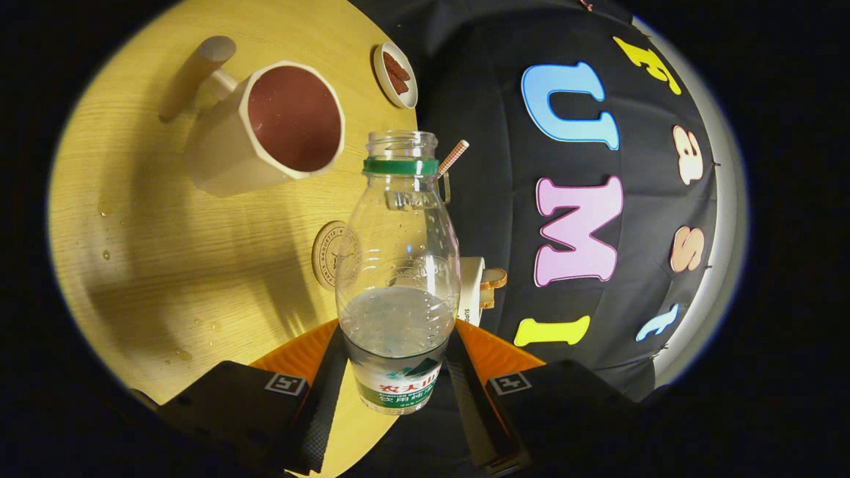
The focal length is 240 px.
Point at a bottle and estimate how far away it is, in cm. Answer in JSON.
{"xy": [397, 284], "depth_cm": 9.5}
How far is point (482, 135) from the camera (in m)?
0.593
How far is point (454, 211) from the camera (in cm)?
65.4
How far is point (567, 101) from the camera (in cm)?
47.2
